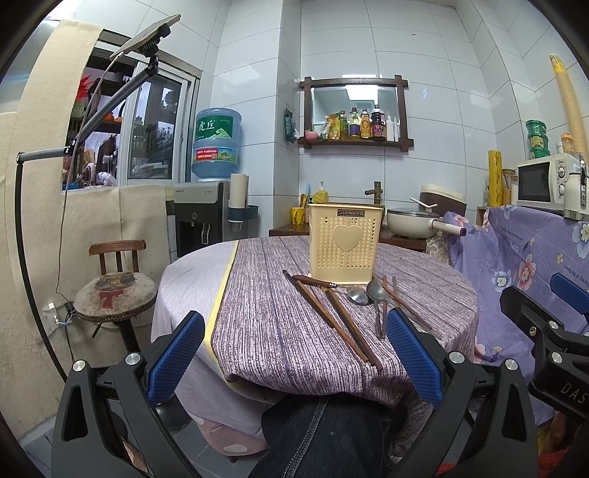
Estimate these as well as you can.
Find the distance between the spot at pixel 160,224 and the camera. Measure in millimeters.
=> The spot at pixel 160,224 sits about 1040 mm away.
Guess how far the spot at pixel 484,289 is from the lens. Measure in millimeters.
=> It's 742 mm away.
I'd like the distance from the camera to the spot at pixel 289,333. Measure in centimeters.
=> Its depth is about 27 cm.
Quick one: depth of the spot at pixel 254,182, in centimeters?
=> Somewhere near 123 cm.
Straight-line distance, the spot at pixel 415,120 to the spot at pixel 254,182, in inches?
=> It's about 45 in.
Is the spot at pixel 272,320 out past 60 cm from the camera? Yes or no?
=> No
